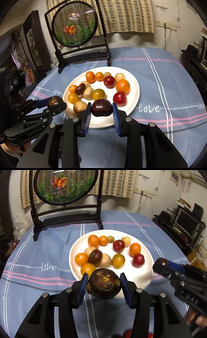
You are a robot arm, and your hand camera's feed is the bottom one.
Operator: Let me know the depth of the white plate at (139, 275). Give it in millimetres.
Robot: 220 millimetres
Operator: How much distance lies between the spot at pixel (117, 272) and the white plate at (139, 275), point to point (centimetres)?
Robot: 6.5 centimetres
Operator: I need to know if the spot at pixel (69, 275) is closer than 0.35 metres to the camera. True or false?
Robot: true
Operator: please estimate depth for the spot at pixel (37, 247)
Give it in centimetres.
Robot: 26.5 centimetres
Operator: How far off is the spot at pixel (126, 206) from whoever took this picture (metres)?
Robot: 0.963 metres
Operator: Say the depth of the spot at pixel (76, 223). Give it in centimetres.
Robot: 40.7 centimetres
